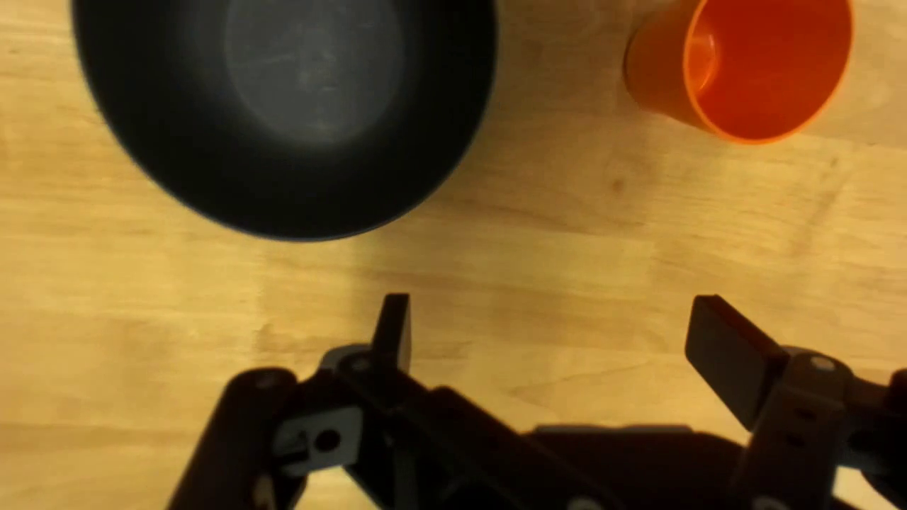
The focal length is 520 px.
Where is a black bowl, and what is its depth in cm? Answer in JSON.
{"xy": [297, 113], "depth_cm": 28.2}
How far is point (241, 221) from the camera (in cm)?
23.4
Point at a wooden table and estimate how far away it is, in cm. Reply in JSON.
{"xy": [106, 318], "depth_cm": 30.8}
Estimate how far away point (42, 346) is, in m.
0.309
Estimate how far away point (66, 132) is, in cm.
27.7
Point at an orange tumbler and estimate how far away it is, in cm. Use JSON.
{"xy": [751, 71], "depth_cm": 27.6}
